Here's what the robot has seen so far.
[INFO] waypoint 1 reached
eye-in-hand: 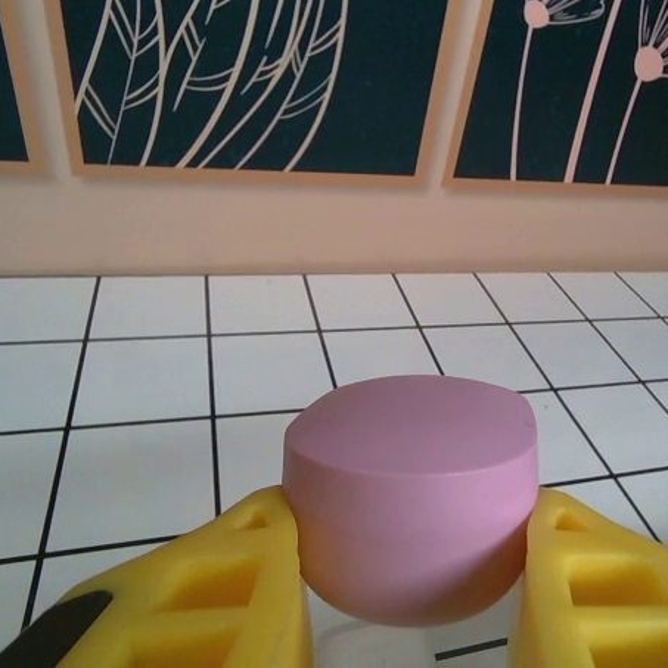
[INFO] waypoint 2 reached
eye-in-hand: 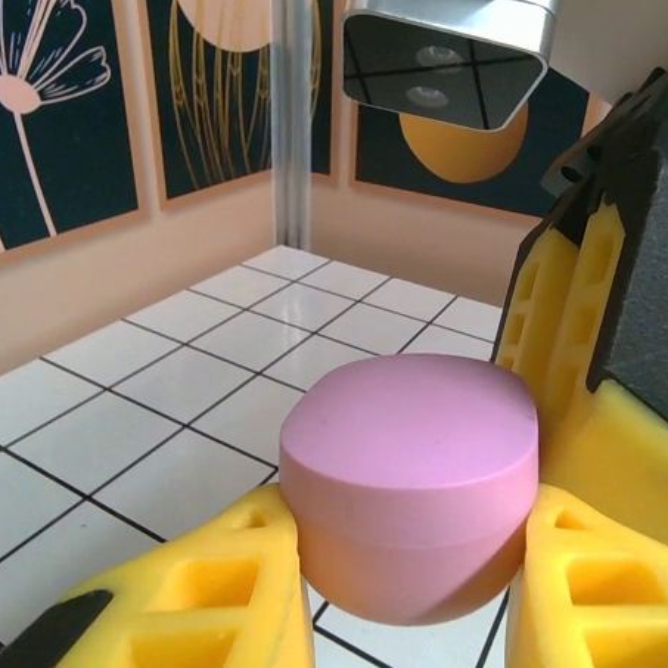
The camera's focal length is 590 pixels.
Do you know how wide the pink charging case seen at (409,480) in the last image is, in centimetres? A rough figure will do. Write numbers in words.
four centimetres
